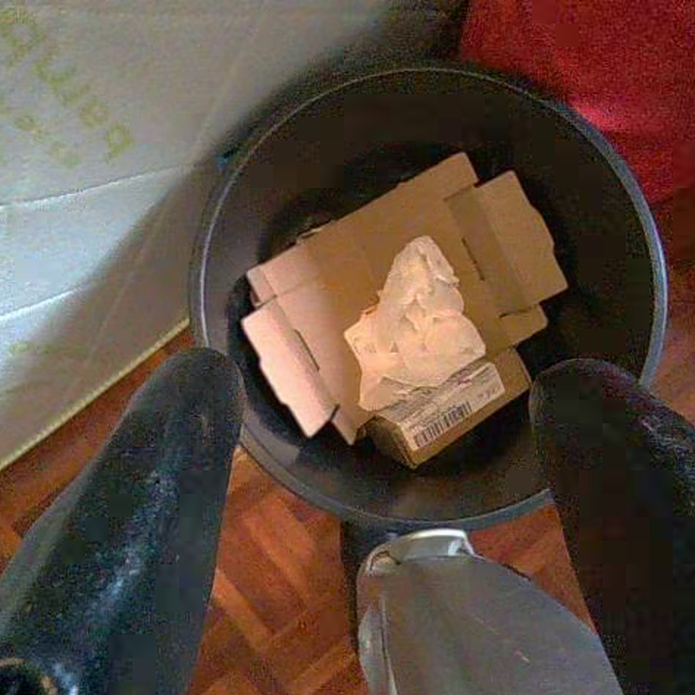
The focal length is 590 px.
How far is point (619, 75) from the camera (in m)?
0.35
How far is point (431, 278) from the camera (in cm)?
47.6
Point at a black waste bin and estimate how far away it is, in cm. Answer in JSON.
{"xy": [610, 234], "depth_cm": 38.9}
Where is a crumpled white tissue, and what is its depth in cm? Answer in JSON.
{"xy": [413, 323], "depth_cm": 48.2}
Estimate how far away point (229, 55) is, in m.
0.30
